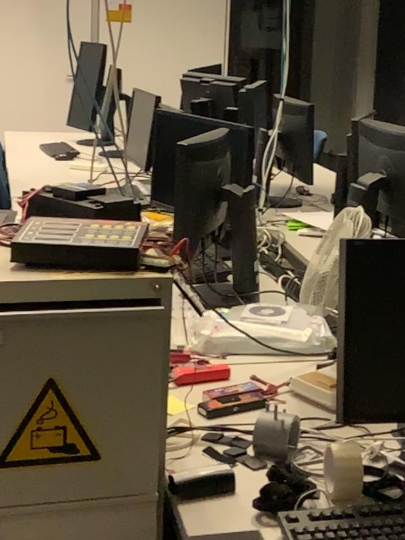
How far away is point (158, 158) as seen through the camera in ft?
10.3

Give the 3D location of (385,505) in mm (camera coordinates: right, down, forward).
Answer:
(312, 400, 1767)

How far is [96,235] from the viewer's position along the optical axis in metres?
1.89

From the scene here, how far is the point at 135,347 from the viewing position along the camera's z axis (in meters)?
1.78

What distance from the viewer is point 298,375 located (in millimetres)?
2375

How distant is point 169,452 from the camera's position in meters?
1.98

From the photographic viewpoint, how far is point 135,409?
1.82m

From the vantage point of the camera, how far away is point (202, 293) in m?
2.83

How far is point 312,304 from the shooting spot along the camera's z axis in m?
2.78

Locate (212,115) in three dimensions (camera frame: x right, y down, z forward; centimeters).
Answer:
(3, -59, 387)

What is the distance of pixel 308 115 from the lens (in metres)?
4.65

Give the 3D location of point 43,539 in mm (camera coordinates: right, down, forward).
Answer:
(-264, 451, 1810)
